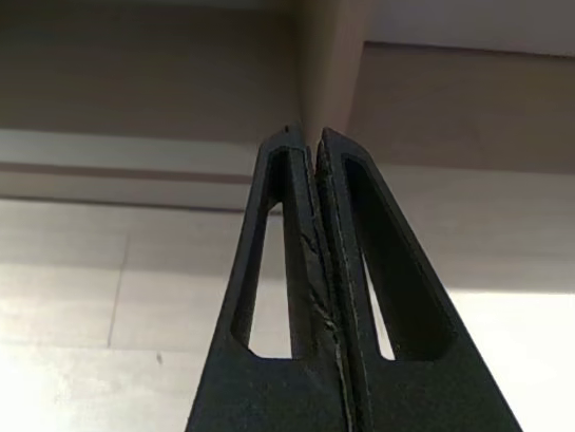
what depth is the pale base board at (24, 148) at
Use m. Return JSON. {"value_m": 0.978}
what depth is the point at (506, 165) at
Use m. Return JSON. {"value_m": 1.196}
what depth is the point at (541, 3) at
Use m. Return JSON. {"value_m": 1.383}
what depth is the point at (163, 31) at
Use m. Return JSON. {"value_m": 1.233}
what depth is the point at (476, 183) at
Use m. Return JSON. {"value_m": 1.152}
what depth is the point at (164, 131) at
Use m. Return JSON. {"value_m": 1.040}
